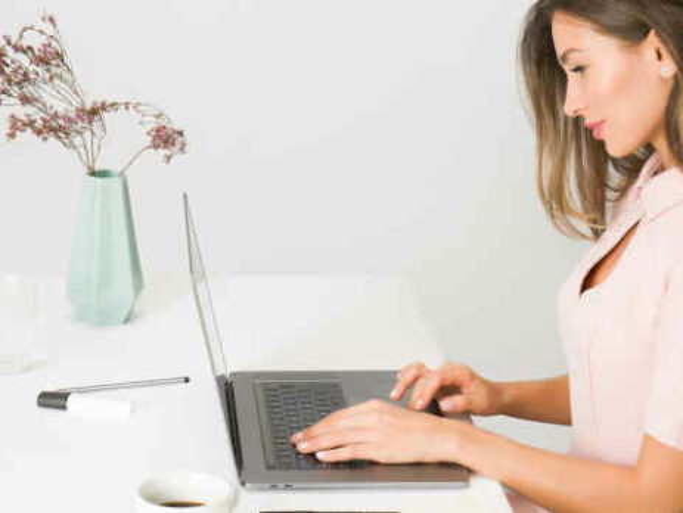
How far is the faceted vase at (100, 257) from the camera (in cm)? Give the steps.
Opposite edges: (105, 169), (103, 326)
Physical size: about 20.3 cm
Apparent size = sqrt((105 - 103)^2 + (326 - 169)^2) = 157 px
Focal length: about 1610 px
Distance from the camera = focal length * physical size / apparent size = 1610 * 20.3 / 157 = 208.2 cm
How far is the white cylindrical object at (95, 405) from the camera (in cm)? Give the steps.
Opposite edges: (66, 404), (133, 411)
Physical size: about 7.5 cm
Apparent size = sqrt((133 - 66)^2 + (411 - 404)^2) = 67 px
Distance from the camera = focal length * physical size / apparent size = 1610 * 7.5 / 67 = 180.2 cm
